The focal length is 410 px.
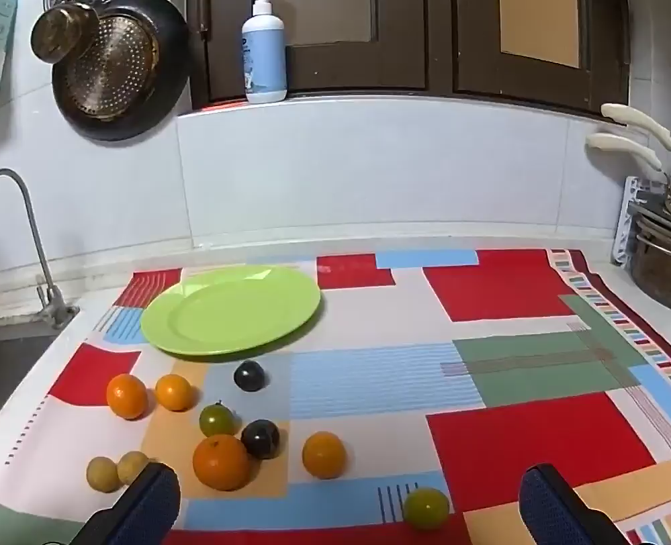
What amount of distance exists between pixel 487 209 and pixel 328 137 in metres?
0.262

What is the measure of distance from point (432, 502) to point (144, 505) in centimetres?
19.3

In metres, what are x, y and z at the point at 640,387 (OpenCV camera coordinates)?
(0.307, 0.102, 0.321)

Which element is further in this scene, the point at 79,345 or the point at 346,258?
the point at 346,258

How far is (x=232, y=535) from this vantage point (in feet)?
0.714

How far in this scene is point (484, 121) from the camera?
54.9 centimetres

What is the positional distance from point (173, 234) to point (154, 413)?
1.103ft

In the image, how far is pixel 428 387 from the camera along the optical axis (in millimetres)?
348

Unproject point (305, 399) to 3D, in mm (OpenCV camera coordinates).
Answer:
(-26, 109, 342)

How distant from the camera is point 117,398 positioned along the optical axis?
30.5 cm

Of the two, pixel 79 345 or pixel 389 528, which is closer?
pixel 389 528

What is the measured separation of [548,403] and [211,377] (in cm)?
31.4

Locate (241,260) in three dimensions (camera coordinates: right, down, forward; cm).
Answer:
(-13.8, -1.9, 60.2)

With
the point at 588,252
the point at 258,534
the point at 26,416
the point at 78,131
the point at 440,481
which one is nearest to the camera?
the point at 258,534

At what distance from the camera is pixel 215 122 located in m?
0.536

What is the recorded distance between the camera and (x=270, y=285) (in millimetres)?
532

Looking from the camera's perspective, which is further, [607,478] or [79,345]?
[79,345]

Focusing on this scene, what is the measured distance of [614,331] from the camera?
16.42 inches

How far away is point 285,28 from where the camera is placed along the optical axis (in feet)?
1.850

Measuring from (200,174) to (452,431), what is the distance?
0.474 meters

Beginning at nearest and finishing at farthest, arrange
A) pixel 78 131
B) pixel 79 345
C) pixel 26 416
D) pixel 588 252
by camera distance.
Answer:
pixel 26 416, pixel 79 345, pixel 78 131, pixel 588 252

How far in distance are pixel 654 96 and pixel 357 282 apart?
2.068 ft

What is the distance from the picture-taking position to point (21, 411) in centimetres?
32.8
